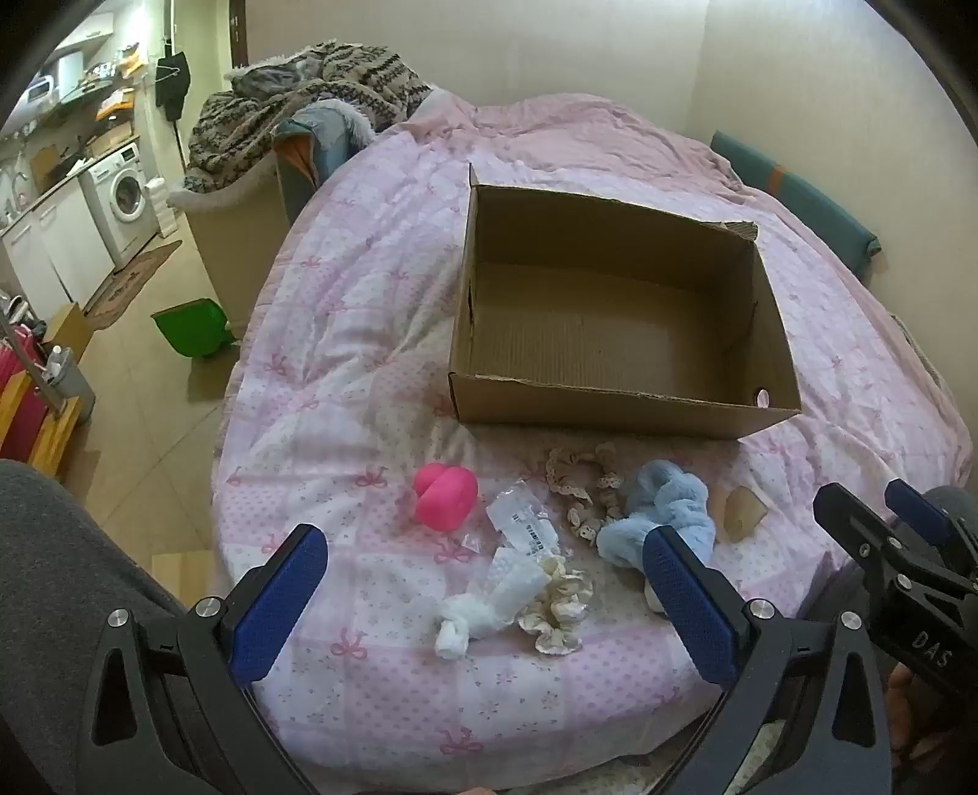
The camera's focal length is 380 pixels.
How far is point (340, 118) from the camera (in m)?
0.475
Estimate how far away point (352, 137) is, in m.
0.546
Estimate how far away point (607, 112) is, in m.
1.110
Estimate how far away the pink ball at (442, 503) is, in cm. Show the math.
Actual size ≈ 4.2 cm
Edge pixels: (438, 531), (448, 467)
Apparent size = √((448 − 438)² + (531 − 467)²) = 65 px
Distance = focal length × actual size / apparent size = 380 × 4.2 / 65 = 24.6 cm
